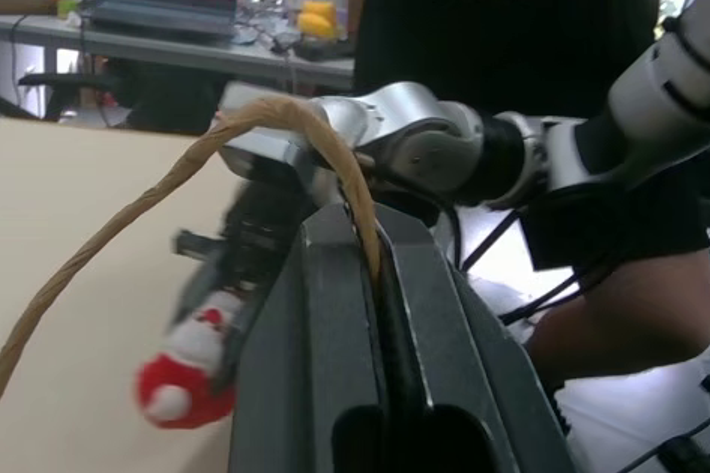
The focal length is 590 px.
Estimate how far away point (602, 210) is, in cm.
36.9
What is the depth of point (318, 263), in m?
0.073
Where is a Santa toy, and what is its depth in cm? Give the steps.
Location: (176, 394)
Opposite edges: (181, 427), (191, 312)
Size in the image = √((191 - 181)² + (427 - 312)²) = 115 px
Real size ≈ 4.7 cm
Depth = focal length × real size / size in the image = 590 × 4.7 / 115 = 24.1 cm
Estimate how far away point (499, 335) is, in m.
0.066
